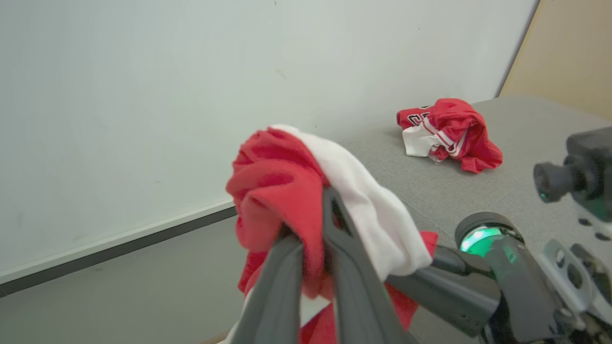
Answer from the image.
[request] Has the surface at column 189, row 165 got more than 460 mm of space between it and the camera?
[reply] yes
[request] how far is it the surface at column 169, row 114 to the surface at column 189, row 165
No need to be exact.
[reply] 145 mm
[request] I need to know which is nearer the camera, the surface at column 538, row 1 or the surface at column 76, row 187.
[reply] the surface at column 76, row 187
